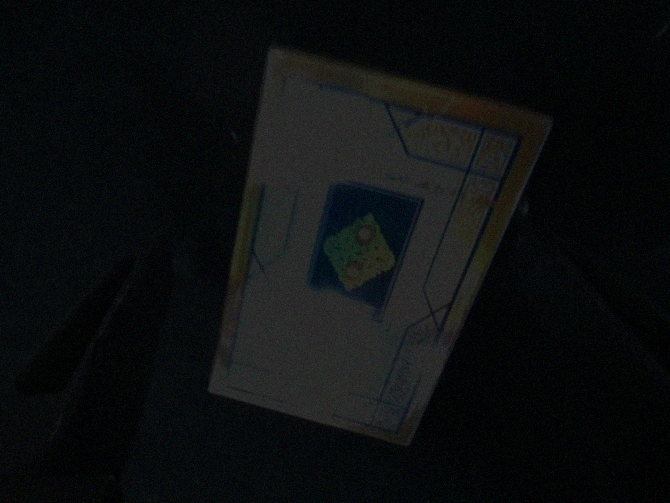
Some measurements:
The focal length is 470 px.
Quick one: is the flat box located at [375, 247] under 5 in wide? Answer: yes
